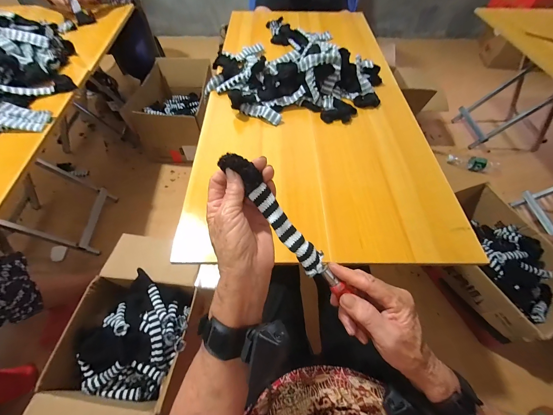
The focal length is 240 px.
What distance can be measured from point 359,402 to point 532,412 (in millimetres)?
844

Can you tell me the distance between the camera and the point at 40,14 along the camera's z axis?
106.9cm

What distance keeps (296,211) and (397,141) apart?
0.352 m

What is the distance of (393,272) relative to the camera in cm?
98.4

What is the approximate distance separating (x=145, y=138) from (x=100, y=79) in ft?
1.586

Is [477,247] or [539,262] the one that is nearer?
[477,247]

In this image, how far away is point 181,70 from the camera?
1.383 m

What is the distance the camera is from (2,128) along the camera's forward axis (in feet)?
2.028

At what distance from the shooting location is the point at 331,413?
0.306 meters

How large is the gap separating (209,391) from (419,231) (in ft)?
1.499

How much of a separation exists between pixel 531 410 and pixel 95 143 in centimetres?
211.7

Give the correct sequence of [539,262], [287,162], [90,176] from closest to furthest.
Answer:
1. [287,162]
2. [539,262]
3. [90,176]

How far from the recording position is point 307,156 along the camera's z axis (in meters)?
0.601

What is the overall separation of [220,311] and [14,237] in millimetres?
1172

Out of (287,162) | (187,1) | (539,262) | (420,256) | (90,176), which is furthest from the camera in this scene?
(187,1)

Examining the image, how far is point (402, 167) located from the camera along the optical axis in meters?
0.584

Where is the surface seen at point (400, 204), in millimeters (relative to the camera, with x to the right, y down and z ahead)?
(269, -6, 531)

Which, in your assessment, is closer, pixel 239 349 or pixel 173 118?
pixel 239 349

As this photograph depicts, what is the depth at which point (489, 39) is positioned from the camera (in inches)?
69.53

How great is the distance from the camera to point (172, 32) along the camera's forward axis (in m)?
1.985

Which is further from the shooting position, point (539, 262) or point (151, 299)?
point (539, 262)

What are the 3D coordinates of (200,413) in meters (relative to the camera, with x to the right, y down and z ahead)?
(-0.077, 0.209, 0.244)

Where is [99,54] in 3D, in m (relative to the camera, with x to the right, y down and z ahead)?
(-0.666, -0.577, 0.902)
